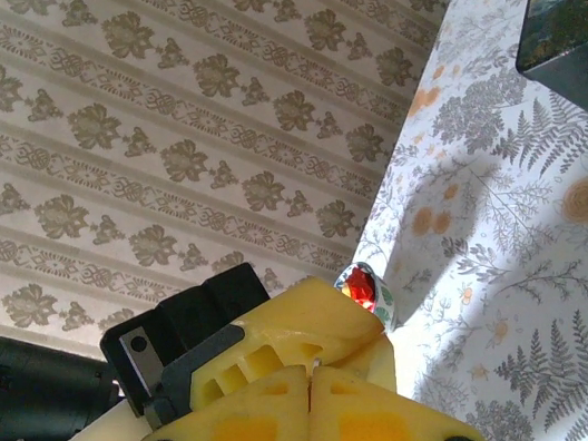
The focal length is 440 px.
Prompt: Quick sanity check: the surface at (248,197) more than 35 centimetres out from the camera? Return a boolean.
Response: True

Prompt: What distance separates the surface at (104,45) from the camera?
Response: 63.1 centimetres.

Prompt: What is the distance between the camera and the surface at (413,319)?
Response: 50.1 centimetres.

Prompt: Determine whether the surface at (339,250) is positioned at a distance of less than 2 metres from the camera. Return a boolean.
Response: True

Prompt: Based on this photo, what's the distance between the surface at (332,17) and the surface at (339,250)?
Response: 39.2 centimetres.

